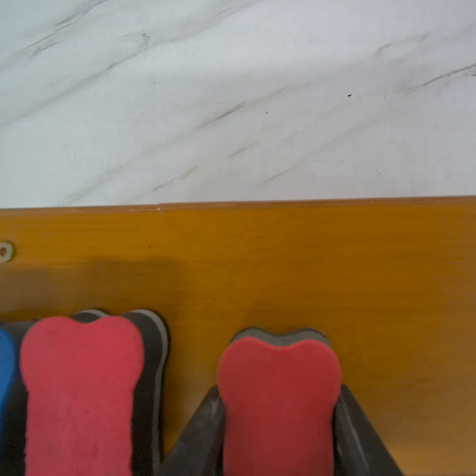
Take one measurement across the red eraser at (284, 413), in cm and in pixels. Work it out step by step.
Real span ≈ 3.1 cm
Edge pixels: (226, 413), (332, 413)
Span in the image = 332 - 226 = 106 px
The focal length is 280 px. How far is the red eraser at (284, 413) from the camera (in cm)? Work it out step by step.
Depth = focal length * real span / span in the image = 280 * 3.1 / 106 = 8.2 cm
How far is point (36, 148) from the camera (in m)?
0.26
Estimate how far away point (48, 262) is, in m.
0.11
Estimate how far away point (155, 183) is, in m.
0.26
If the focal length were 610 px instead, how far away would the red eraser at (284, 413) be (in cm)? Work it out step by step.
Depth = focal length * real span / span in the image = 610 * 3.1 / 106 = 17.8 cm
